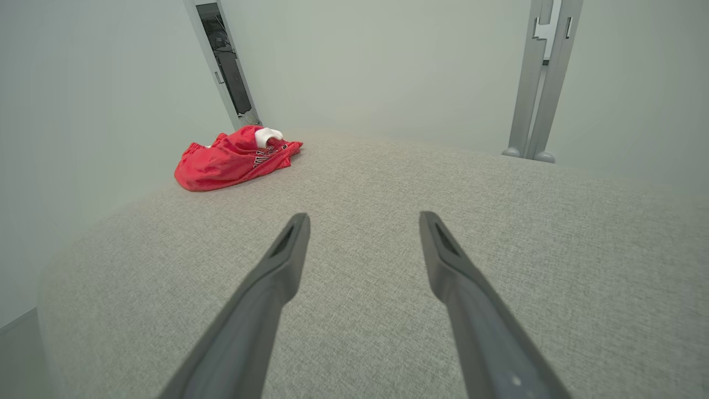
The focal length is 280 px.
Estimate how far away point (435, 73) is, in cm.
66.1
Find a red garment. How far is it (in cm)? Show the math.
Position in the image: (215, 168)
Endpoints: (230, 135), (245, 181)
Size in the image = √((245 − 230)² + (181 − 135)²) = 48 px
True size ≈ 6.6 cm
Depth = focal length × true size / size in the image = 280 × 6.6 / 48 = 38.5 cm
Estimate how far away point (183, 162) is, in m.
0.457
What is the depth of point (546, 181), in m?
0.298
